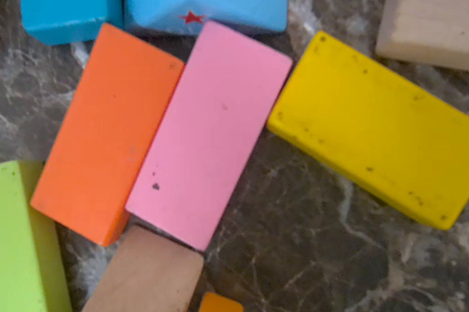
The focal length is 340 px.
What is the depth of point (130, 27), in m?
0.117
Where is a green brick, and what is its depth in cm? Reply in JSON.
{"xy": [7, 250], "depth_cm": 11.5}
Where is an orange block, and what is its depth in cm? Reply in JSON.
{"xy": [130, 76], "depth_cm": 10.7}
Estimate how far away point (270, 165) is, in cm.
11.7
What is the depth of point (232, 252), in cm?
12.0
